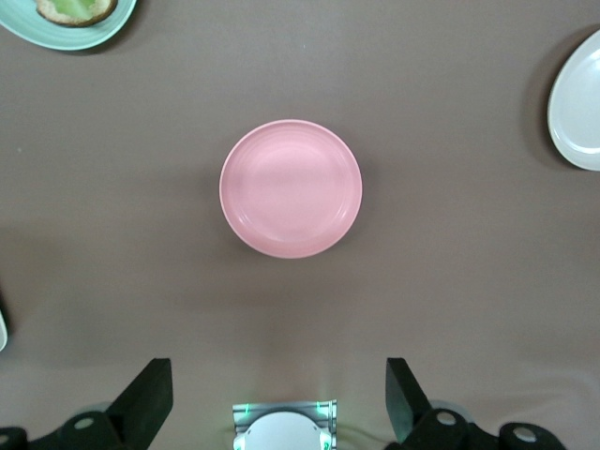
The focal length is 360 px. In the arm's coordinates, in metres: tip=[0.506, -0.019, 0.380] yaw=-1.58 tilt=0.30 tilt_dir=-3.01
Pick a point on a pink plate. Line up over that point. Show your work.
Pink plate: pixel (291, 187)
Going straight down, the gripper lands at: (282, 171)
Gap right in the picture ≈ 0.010 m
Gap up in the picture ≈ -0.024 m
Picture right, in the arm's axes = (cos(yaw), sin(yaw)) = (cos(-1.58), sin(-1.58)) = (-0.009, -1.000)
Picture up, in the arm's axes = (-sin(yaw), cos(yaw)) = (1.000, -0.009)
Move = gap right × picture right + gap up × picture up = 0.010 × (-0.009, -1.000) + (-0.024) × (1.000, -0.009) = (-0.024, -0.010) m
Target = tip + move = (0.506, -0.019) + (-0.024, -0.010) = (0.482, -0.029) m
Distance to move = √((-0.024)² + (-0.010)²) = 0.026 m
Already lined up (within 0.02 m)? 0.026 ≥ 0.02, so no
